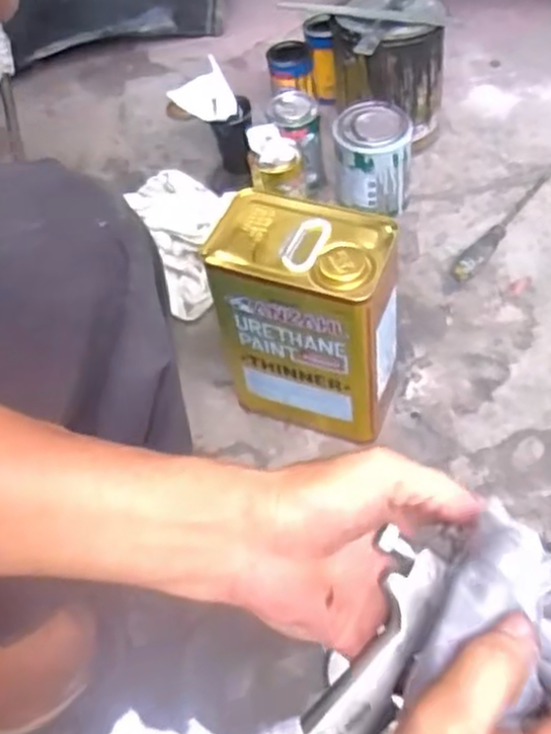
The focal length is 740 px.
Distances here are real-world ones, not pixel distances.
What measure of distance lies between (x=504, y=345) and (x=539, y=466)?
140 mm

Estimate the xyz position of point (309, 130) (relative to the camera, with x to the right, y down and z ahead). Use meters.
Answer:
(0.046, -0.322, 0.968)

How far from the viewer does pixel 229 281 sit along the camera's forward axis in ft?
2.217

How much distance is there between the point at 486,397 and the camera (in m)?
0.828

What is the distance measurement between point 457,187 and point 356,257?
445mm

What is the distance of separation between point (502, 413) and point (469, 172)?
394 mm

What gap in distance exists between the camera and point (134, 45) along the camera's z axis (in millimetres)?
1308

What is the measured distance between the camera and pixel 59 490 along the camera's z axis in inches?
14.01

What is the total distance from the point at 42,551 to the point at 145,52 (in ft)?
3.845

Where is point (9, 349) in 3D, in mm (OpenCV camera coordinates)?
(-138, -12, 406)

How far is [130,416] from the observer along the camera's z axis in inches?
17.33

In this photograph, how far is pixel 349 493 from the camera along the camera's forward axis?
1.209 feet

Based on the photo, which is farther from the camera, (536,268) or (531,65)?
(531,65)

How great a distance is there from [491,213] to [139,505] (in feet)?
2.538

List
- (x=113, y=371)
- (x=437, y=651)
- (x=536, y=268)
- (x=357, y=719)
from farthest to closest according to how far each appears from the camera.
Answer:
(x=536, y=268) → (x=113, y=371) → (x=357, y=719) → (x=437, y=651)

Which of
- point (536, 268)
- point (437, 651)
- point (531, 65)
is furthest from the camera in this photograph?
point (531, 65)

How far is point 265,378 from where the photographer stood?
30.80 inches

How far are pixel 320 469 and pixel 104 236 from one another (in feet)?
0.557

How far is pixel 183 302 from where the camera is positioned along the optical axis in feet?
3.079

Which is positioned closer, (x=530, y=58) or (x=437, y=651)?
(x=437, y=651)

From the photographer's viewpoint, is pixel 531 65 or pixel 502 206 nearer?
pixel 502 206

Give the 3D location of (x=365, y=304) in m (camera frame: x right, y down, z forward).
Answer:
(0.077, -0.055, 0.627)

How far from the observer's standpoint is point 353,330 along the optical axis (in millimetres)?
658
